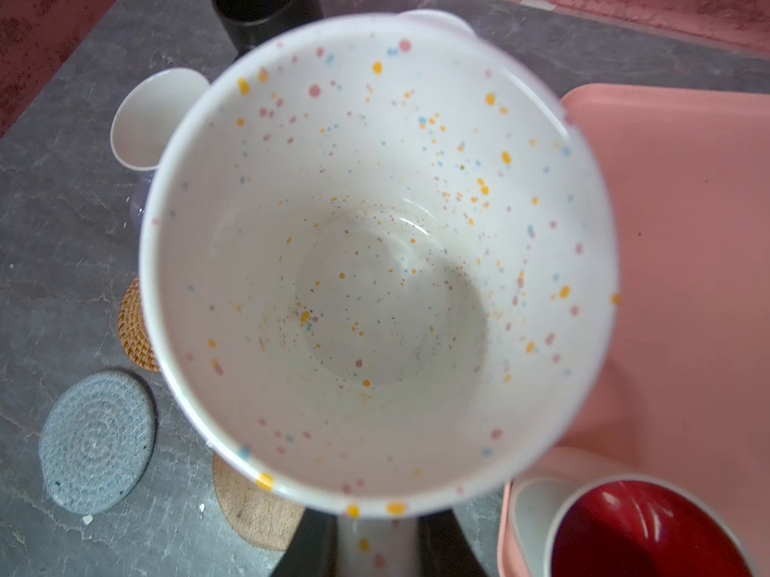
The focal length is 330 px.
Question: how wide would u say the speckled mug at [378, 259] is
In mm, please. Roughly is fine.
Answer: 87 millimetres

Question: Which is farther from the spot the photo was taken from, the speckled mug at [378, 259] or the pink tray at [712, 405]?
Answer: the pink tray

